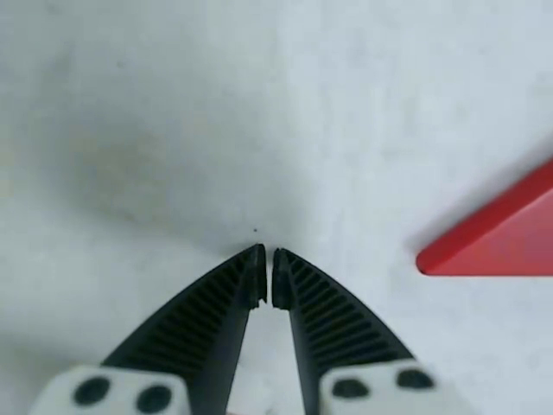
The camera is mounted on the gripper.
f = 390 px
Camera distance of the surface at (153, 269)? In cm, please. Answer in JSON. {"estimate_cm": 12.9}
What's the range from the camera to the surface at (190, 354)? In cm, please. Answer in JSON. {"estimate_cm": 8.7}
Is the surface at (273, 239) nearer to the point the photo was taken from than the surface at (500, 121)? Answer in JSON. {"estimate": false}
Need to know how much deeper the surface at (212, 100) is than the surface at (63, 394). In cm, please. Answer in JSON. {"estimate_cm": 2.8}
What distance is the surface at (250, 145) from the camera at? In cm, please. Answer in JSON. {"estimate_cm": 10.4}
